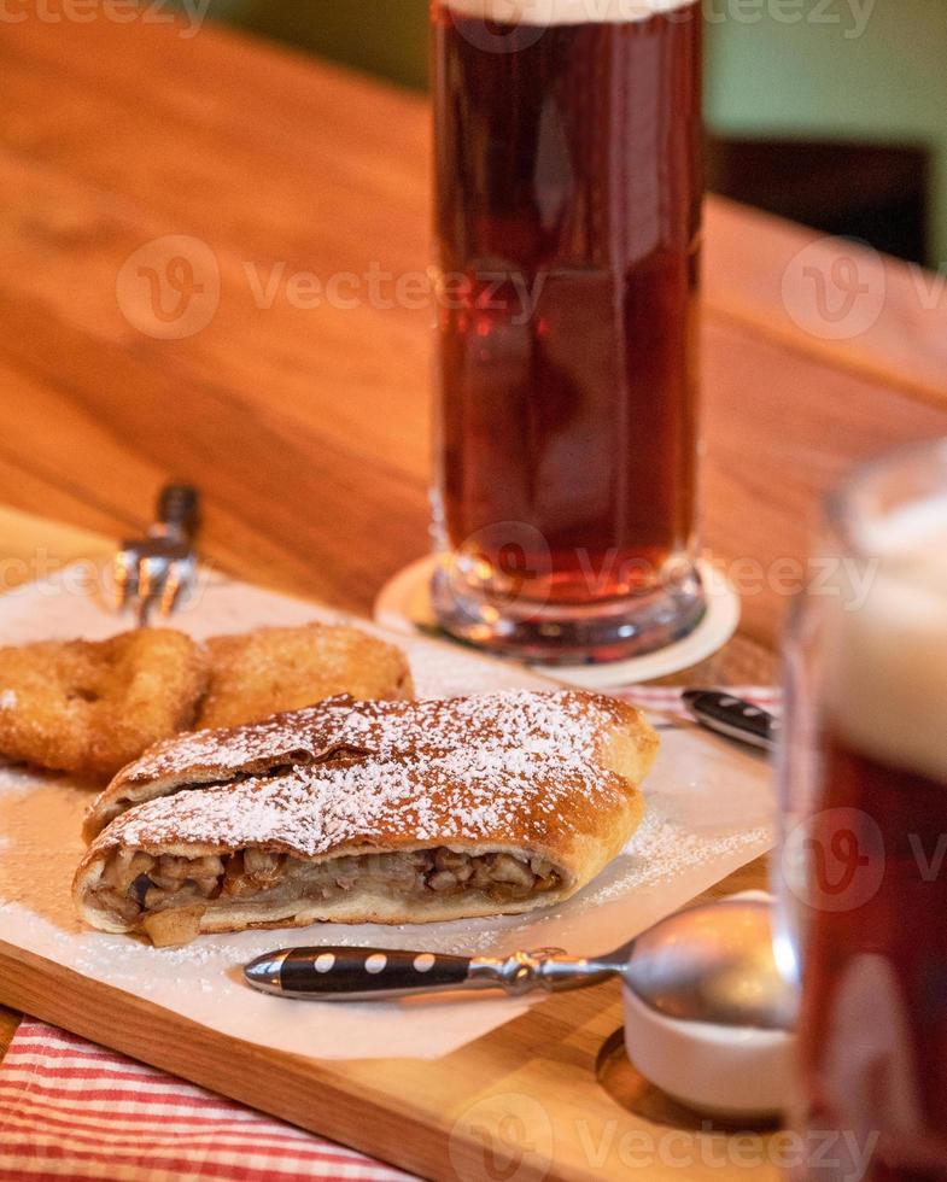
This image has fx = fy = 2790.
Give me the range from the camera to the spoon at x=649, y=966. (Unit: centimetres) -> 70.1 cm
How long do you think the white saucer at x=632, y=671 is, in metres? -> 0.121 m
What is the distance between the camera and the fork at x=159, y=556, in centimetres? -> 98.4 cm
